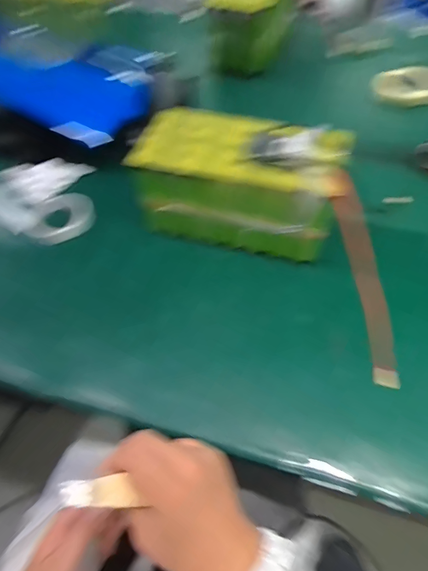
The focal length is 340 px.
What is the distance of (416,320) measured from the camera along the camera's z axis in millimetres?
477

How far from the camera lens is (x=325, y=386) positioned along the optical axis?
49.5 cm

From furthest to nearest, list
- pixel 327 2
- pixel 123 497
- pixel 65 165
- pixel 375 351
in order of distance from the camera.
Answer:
pixel 327 2, pixel 65 165, pixel 375 351, pixel 123 497

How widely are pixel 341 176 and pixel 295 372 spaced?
27.7cm

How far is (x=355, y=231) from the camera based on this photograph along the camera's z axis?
41.3cm

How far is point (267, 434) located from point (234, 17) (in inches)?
32.17

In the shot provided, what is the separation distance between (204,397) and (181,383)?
38mm

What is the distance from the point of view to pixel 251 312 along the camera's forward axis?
0.507m

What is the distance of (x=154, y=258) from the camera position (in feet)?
1.860

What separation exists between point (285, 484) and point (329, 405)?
5.06 inches

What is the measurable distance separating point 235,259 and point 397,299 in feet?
0.802

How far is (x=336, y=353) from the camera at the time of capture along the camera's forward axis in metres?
0.495

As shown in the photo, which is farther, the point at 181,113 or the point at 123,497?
the point at 181,113

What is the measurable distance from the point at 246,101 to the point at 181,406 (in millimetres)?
754

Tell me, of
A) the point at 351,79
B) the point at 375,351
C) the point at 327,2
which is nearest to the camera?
the point at 375,351

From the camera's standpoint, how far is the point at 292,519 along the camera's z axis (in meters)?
0.452

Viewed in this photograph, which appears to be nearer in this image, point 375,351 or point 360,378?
point 375,351

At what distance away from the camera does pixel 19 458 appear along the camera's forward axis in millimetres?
964

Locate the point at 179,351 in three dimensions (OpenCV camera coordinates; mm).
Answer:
(-52, 97, 503)

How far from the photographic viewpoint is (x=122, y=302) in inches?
21.52

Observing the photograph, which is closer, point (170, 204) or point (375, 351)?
point (375, 351)

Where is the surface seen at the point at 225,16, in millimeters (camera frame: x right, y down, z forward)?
(24, -570, 719)

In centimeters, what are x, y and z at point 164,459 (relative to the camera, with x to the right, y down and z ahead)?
(-4.3, 14.9, 29.0)
